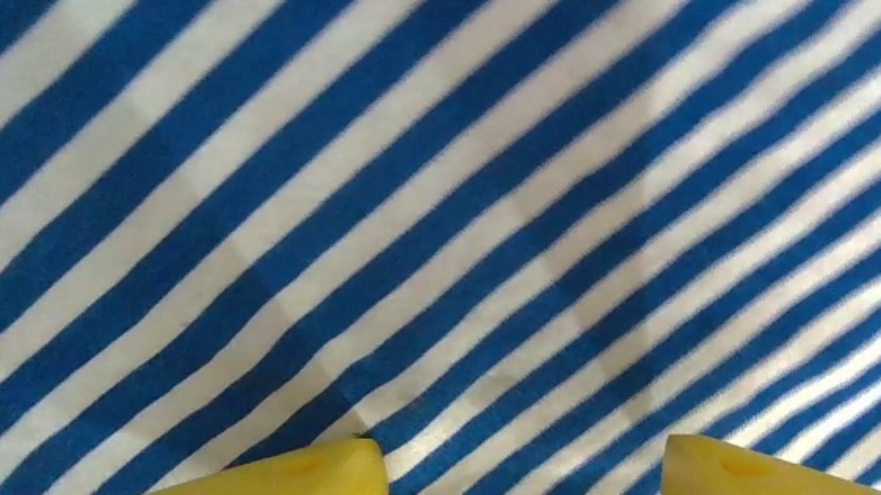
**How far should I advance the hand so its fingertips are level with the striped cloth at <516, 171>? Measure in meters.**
about 0.006 m

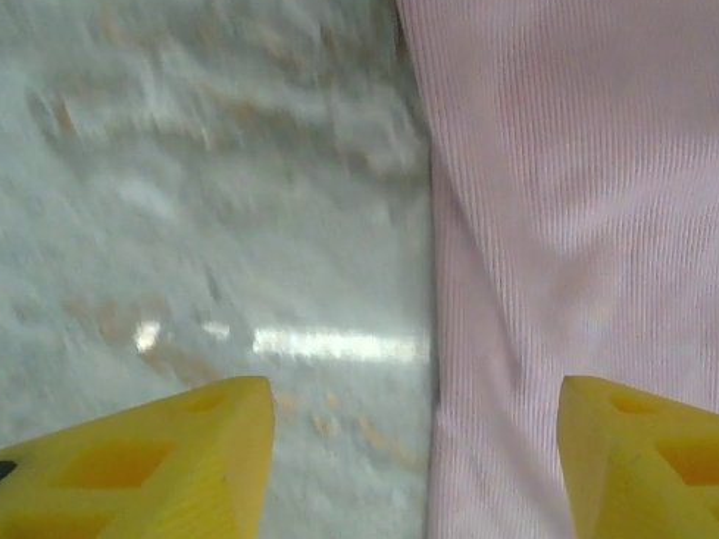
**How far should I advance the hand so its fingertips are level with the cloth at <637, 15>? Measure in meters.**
about 0.097 m

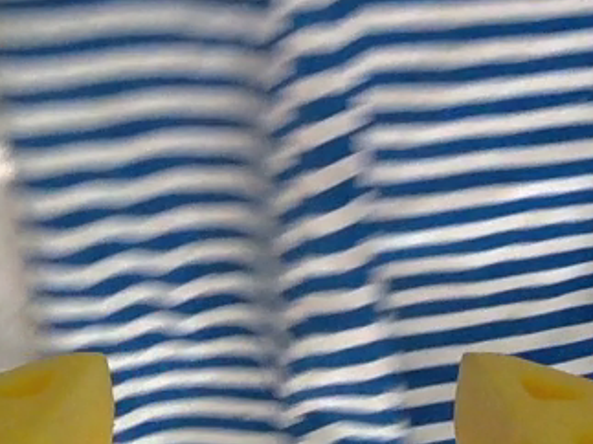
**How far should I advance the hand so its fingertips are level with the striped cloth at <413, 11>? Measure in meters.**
about 0.085 m

